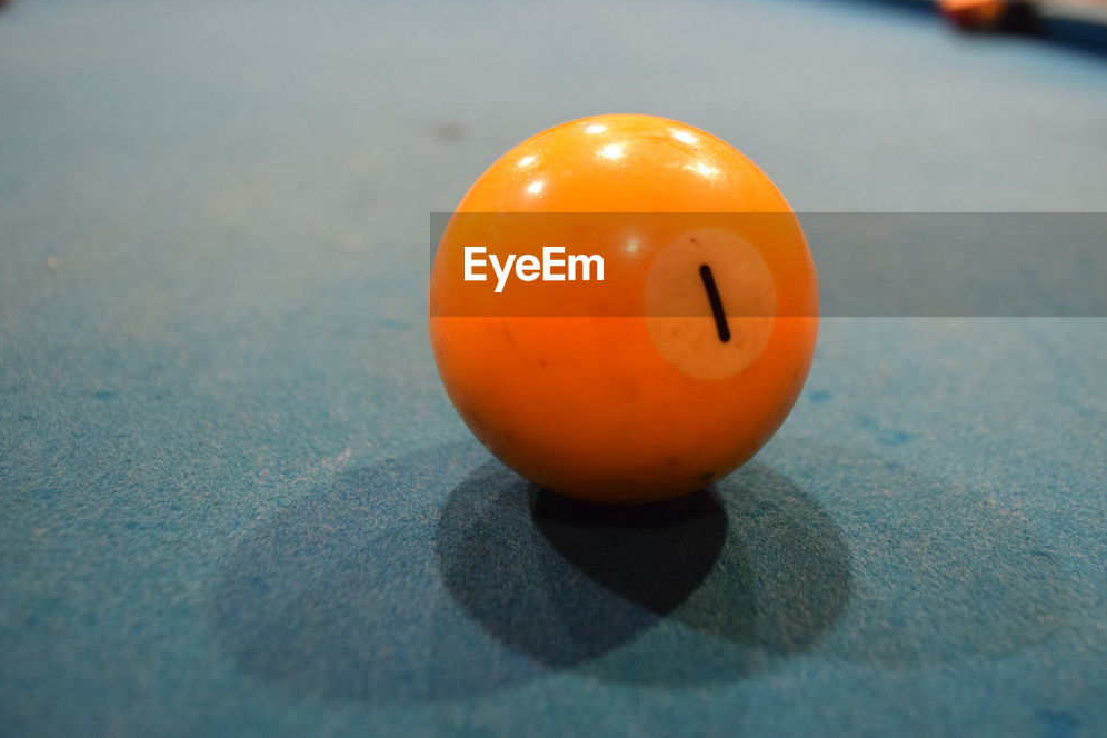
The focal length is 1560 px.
- Is the billiard ball located at <635, 326> less than 9 cm from the camera?
- No
- What distance is the spot at pixel <953, 512> from the camera at?
- Around 25.4 cm.
- Give me the range from the camera to the spot at pixel <564, 512>.
- Roughly 25.0 cm from the viewpoint.
